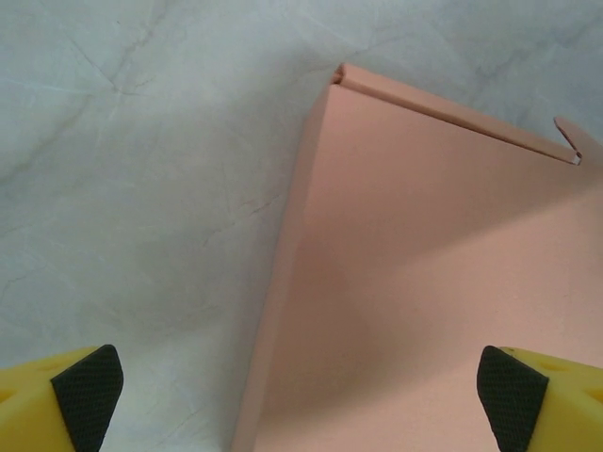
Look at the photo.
Prompt: How far is the box located at column 424, row 265 from me, looking through this camera (centimetres)? Just the number.
Response: 13.3

Prompt: How much larger is the depth of the spot at pixel column 536, row 31 than that of the spot at pixel column 35, row 237 (centimetres)? Just the number.
Response: 7.3

Prompt: 30 cm: is the spot at pixel column 424, row 354 farther than that from the camera? Answer yes or no.
Response: no

Prompt: Could you check which is nearer to the camera, the spot at pixel column 513, row 357 or the spot at pixel column 211, row 209?
Response: spot at pixel column 513, row 357

Prompt: Compare the spot at pixel column 481, row 69 with the spot at pixel column 266, row 235: which one is closer to the camera?
Response: spot at pixel column 266, row 235

Prompt: Tell me how far it is between the box located at column 424, row 265 and the spot at pixel column 266, row 235. [centimetres] Just the number.
Response: 6.2

